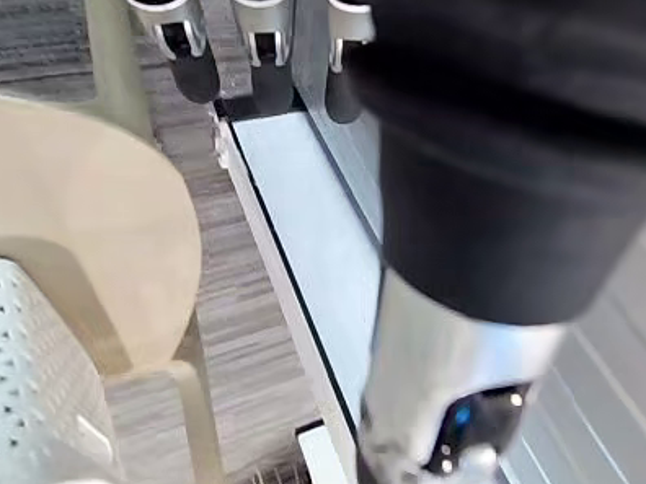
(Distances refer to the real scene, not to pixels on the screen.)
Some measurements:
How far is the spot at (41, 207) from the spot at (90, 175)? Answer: ~3.0 centimetres
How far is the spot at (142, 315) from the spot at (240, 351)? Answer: ~101.7 centimetres
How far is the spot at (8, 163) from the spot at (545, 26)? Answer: ~23.9 centimetres
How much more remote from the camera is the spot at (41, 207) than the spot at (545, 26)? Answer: ~20.1 centimetres
